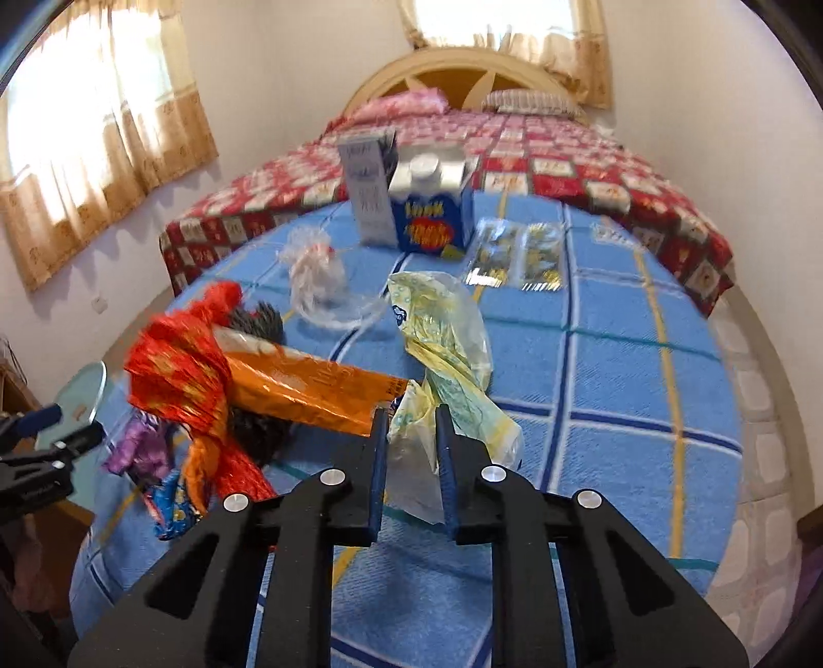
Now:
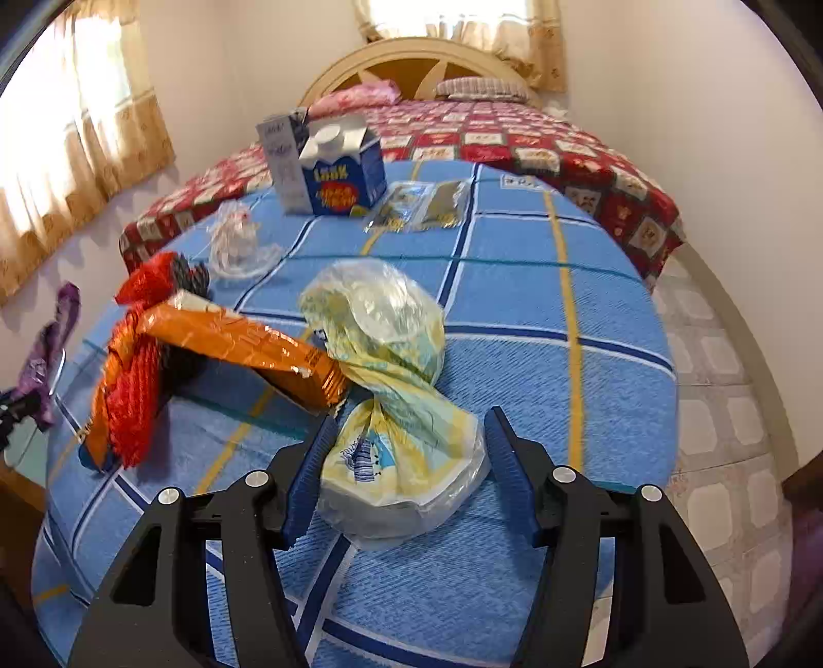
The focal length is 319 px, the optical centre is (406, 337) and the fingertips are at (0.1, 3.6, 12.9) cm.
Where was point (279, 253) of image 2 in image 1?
[379, 304]
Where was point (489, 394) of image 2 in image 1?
[613, 485]
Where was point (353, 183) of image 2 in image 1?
[448, 222]
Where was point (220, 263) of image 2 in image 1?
[304, 304]
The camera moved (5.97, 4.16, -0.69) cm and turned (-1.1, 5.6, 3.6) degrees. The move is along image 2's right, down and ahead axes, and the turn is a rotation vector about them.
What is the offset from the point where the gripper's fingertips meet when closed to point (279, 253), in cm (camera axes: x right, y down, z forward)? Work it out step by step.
In image 1: (379, 304)
Lens distortion: too large to triangulate
Depth by eye ~ 23.1 cm
Right of the camera ~ -10.1 cm
Down from the camera ~ -6.7 cm
From the fingertips = (right, down, depth) - fingertips = (-10.1, -6.7, 23.1) - (0.1, 3.6, 12.9) = (-10.2, -10.3, 10.2) cm
Between the fingers? no
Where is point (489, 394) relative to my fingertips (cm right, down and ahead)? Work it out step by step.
In image 1: (613, 485)
Lens distortion: too large to triangulate
Depth by eye ~ 14.0 cm
Right of the camera ~ 3.8 cm
Down from the camera ~ 2.6 cm
From the fingertips = (right, down, depth) - fingertips = (3.8, 2.6, 14.0) - (0.1, 3.6, 12.9) = (3.7, -1.0, 1.1) cm
Between the fingers? maybe
